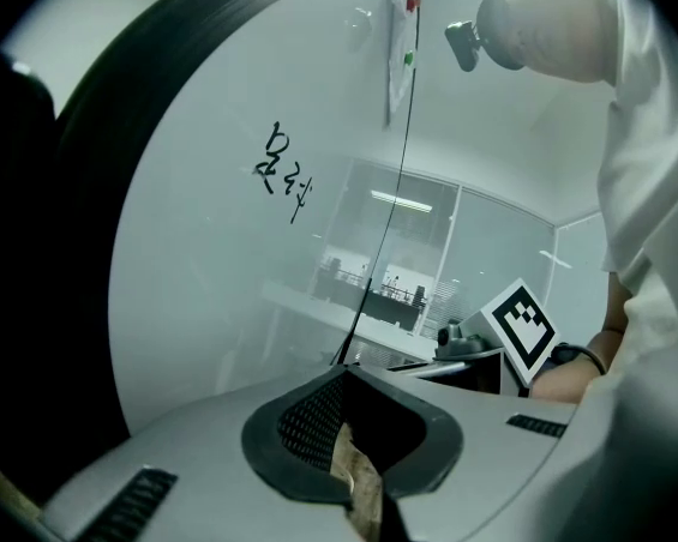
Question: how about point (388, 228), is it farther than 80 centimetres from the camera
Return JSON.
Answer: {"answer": true}

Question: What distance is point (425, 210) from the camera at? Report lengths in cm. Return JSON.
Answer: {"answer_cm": 172.7}

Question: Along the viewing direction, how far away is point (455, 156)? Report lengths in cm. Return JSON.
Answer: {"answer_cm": 160.4}

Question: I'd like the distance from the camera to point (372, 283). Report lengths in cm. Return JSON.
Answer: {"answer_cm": 186.0}

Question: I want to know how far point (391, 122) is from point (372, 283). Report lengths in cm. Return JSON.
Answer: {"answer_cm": 167.4}

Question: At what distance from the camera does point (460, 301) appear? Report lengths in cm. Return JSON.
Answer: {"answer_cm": 159.1}

